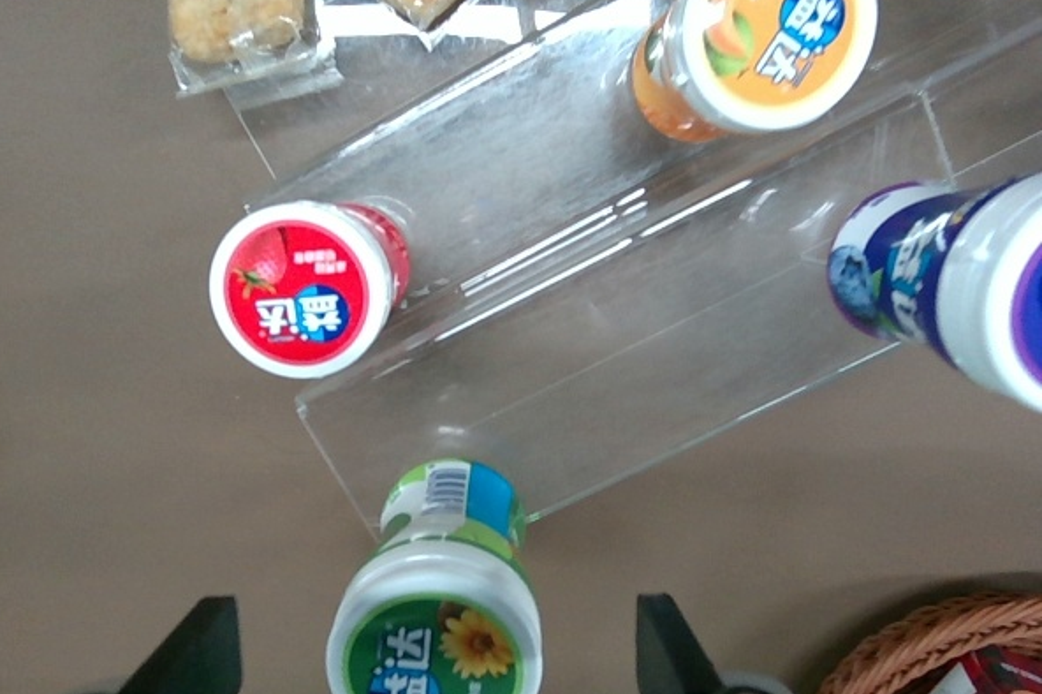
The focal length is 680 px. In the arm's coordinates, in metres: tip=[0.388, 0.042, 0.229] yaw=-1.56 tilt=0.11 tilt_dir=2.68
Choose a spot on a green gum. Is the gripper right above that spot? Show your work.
Green gum: pixel (437, 647)
Where the gripper would land: (449, 574)
Offset right in the picture ≈ -0.003 m
Offset up in the picture ≈ -0.017 m
Picture right, in the arm's axes = (cos(yaw), sin(yaw)) = (cos(-1.56), sin(-1.56)) = (0.011, -1.000)
Picture up, in the arm's axes = (-sin(yaw), cos(yaw)) = (1.000, 0.011)
Move = offset right × picture right + offset up × picture up = -0.003 × (0.011, -1.000) + (-0.017) × (1.000, 0.011) = (-0.017, 0.003) m
Target = tip + move = (0.388, 0.042) + (-0.017, 0.003) = (0.371, 0.045) m
Distance to move = √((-0.017)² + 0.003²) = 0.017 m
Lined up (within 0.02 m)? 0.017 < 0.02, so yes
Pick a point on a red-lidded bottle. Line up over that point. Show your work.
Red-lidded bottle: pixel (300, 286)
Where the gripper would land: (449, 574)
Offset right in the picture ≈ -0.049 m
Offset up in the picture ≈ 0.067 m
Picture right, in the arm's axes = (cos(yaw), sin(yaw)) = (cos(-1.56), sin(-1.56)) = (0.011, -1.000)
Picture up, in the arm's axes = (-sin(yaw), cos(yaw)) = (1.000, 0.011)
Move = offset right × picture right + offset up × picture up = -0.049 × (0.011, -1.000) + 0.067 × (1.000, 0.011) = (0.066, 0.050) m
Target = tip + move = (0.388, 0.042) + (0.066, 0.050) = (0.454, 0.092) m
Distance to move = √(0.066² + 0.050²) = 0.083 m
Already lined up (within 0.02 m)? 0.083 ≥ 0.02, so no
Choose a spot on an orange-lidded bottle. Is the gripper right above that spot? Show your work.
Orange-lidded bottle: pixel (770, 34)
Where the gripper would land: (449, 574)
Offset right in the picture ≈ 0.088 m
Offset up in the picture ≈ 0.134 m
Picture right, in the arm's axes = (cos(yaw), sin(yaw)) = (cos(-1.56), sin(-1.56)) = (0.011, -1.000)
Picture up, in the arm's axes = (-sin(yaw), cos(yaw)) = (1.000, 0.011)
Move = offset right × picture right + offset up × picture up = 0.088 × (0.011, -1.000) + 0.134 × (1.000, 0.011) = (0.135, -0.087) m
Target = tip + move = (0.388, 0.042) + (0.135, -0.087) = (0.523, -0.045) m
Distance to move = √(0.135² + (-0.087)²) = 0.161 m
Lined up (within 0.02 m)? 0.161 ≥ 0.02, so no
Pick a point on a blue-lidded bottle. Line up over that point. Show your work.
Blue-lidded bottle: pixel (956, 289)
Where the gripper would land: (449, 574)
Offset right in the picture ≈ 0.118 m
Offset up in the picture ≈ 0.067 m
Picture right, in the arm's axes = (cos(yaw), sin(yaw)) = (cos(-1.56), sin(-1.56)) = (0.011, -1.000)
Picture up, in the arm's axes = (-sin(yaw), cos(yaw)) = (1.000, 0.011)
Move = offset right × picture right + offset up × picture up = 0.118 × (0.011, -1.000) + 0.067 × (1.000, 0.011) = (0.068, -0.117) m
Target = tip + move = (0.388, 0.042) + (0.068, -0.117) = (0.456, -0.075) m
Distance to move = √(0.068² + (-0.117)²) = 0.135 m
Already lined up (within 0.02 m)? 0.135 ≥ 0.02, so no
